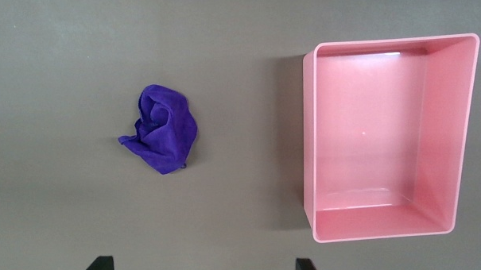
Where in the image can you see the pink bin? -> [309, 143]
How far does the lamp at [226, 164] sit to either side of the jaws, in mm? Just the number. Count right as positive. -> lamp not visible
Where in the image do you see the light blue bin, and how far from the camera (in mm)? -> no light blue bin in view
